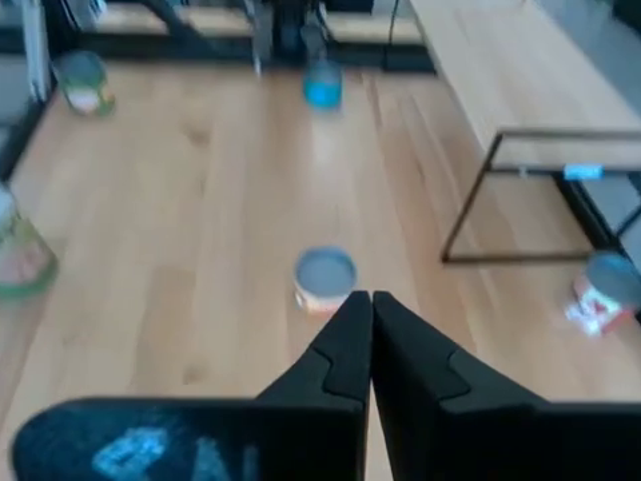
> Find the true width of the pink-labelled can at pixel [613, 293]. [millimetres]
82 mm
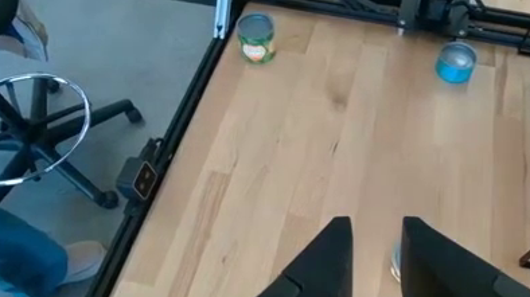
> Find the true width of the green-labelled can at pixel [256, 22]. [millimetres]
55 mm
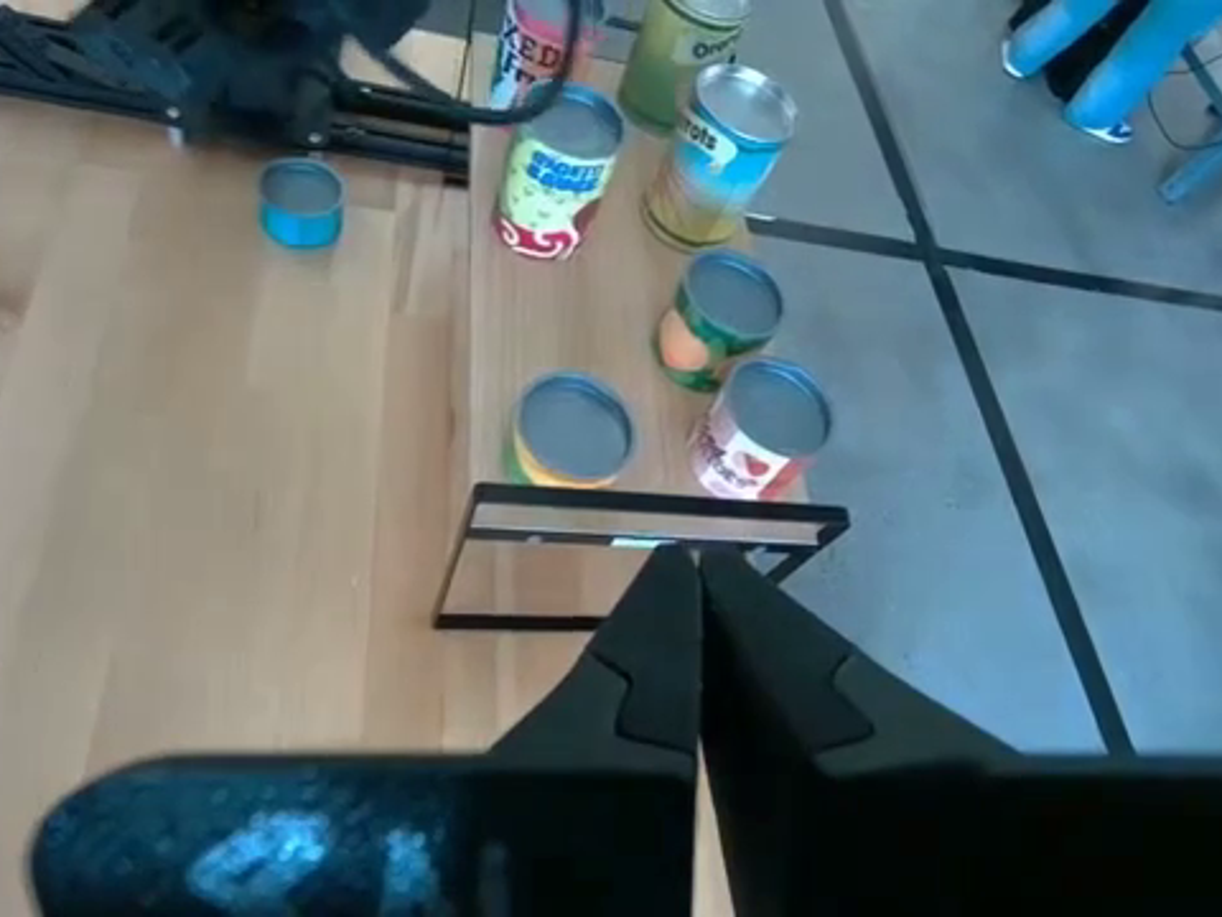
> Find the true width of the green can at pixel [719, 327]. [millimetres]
54 mm
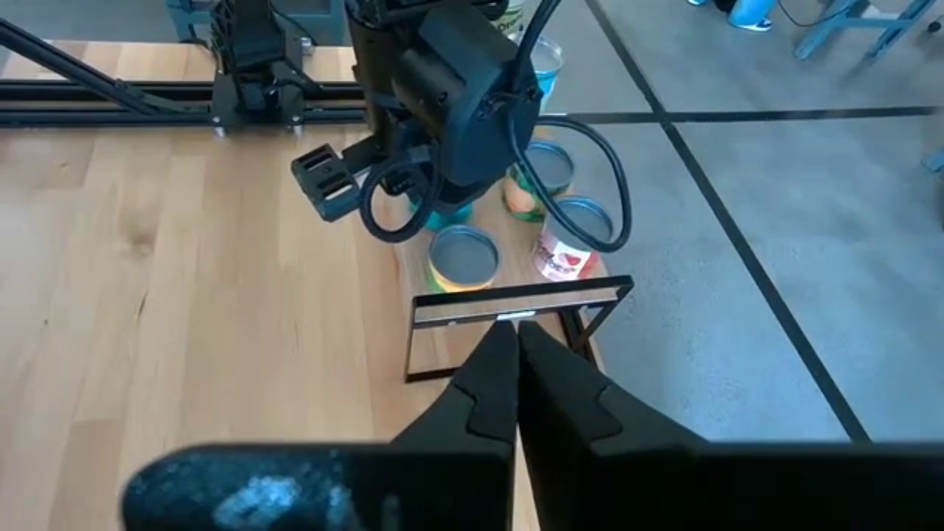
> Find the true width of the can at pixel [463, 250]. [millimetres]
62 mm
